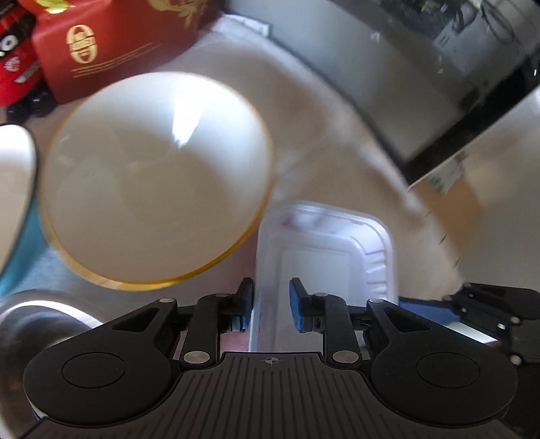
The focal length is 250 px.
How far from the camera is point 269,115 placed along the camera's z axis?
0.234 meters

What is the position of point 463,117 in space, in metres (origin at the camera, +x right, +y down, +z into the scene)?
(0.153, -0.084, 0.142)

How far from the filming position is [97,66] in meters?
0.162

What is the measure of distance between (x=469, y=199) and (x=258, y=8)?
1.338 ft

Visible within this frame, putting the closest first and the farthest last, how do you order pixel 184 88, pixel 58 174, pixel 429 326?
1. pixel 429 326
2. pixel 58 174
3. pixel 184 88

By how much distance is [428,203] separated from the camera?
27.0 centimetres

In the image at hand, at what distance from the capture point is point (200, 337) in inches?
2.67

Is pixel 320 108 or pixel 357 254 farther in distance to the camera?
pixel 320 108

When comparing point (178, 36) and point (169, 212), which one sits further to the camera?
point (178, 36)

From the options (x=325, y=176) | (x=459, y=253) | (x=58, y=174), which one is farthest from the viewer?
(x=459, y=253)

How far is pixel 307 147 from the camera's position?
0.232 meters

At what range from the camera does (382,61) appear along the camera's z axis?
174mm

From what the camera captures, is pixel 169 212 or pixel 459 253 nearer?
pixel 169 212

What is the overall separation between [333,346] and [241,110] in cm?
14.8

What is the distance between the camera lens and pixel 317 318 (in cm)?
9.6

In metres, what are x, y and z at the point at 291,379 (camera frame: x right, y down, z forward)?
(0.005, 0.037, 0.052)

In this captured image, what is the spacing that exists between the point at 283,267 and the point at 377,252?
0.246ft

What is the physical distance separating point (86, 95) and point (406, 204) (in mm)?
355

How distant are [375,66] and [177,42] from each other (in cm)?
21.0

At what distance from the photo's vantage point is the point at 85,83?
0.172 meters

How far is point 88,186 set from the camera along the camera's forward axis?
13.0cm

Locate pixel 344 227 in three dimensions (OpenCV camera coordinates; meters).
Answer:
(0.056, 0.003, 0.185)

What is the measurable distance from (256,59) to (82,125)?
0.674 feet
